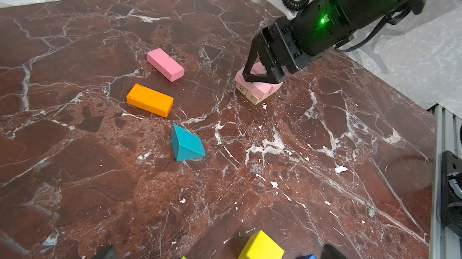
**If the pink bar at (157, 57) were pushed directly away from the yellow cube at (259, 258), would it move to the right or left in the image?
(A) right (B) left**
B

**Suppose the picture is reflected across a vertical line. Would the orange bar at (143, 97) then sit to the left or right of the yellow cube at (259, 258)?
(A) right (B) left**
A

**Someone ordered these by distance from the lens, farthest first: the yellow cube at (259, 258), then the pink bar at (157, 57). Is that correct or wrong?
(A) wrong (B) correct**
A

